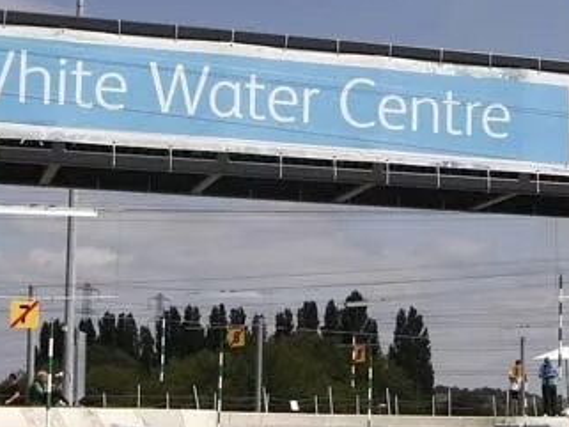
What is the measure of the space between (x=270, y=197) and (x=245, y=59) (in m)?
1.78

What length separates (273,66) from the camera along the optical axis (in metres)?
17.9

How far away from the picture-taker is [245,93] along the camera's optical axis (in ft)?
57.9

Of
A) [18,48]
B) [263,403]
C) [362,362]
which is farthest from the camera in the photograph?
[362,362]

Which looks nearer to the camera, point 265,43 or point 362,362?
point 265,43

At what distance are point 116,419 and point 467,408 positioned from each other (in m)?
18.1

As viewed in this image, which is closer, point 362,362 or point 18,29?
point 18,29

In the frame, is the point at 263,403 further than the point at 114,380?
No

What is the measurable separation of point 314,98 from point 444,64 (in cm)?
185

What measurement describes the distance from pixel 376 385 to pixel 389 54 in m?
57.8

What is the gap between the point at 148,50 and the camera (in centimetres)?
1753

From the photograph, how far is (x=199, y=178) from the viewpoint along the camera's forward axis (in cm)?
1750

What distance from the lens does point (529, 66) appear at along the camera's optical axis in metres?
18.7

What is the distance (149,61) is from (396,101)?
3.18 metres

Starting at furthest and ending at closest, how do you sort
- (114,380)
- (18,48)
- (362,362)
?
(114,380), (362,362), (18,48)

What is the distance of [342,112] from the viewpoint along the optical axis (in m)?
17.9

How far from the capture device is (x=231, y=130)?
57.4ft

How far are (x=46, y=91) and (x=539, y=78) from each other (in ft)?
21.0

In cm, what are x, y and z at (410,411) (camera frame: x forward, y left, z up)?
(5226, -468, -737)

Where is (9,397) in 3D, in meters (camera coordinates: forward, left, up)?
(41.75, 7.99, -5.38)

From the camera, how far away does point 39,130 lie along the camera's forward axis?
55.7ft

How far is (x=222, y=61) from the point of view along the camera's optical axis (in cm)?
1768

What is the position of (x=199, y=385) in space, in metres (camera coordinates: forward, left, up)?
(73.48, 4.38, -8.90)
